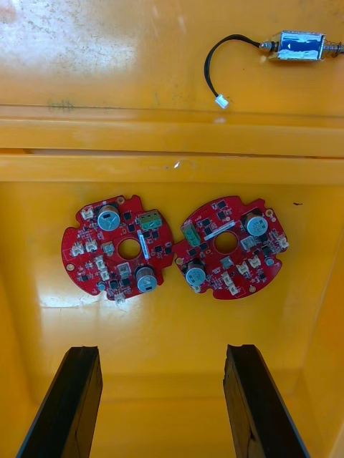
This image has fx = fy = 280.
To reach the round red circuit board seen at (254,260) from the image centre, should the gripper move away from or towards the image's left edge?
away from
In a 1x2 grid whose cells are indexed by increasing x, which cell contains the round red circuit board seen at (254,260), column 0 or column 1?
column 1
